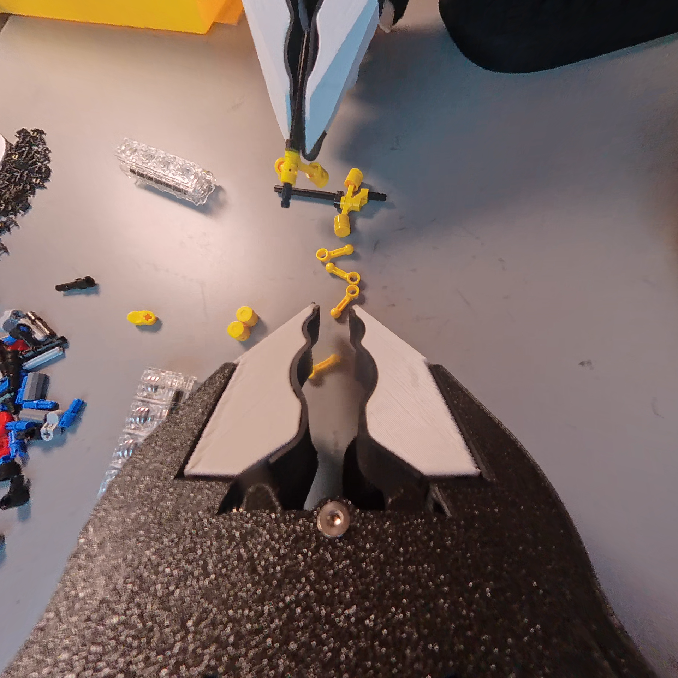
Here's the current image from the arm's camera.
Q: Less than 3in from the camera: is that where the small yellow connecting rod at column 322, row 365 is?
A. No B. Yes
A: A
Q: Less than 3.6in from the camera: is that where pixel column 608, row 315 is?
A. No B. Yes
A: A
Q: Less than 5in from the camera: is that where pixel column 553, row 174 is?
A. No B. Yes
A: A
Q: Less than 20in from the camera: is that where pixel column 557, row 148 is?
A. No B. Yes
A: B
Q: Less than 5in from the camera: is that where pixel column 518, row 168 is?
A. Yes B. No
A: B
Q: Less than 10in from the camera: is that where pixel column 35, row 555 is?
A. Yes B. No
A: A
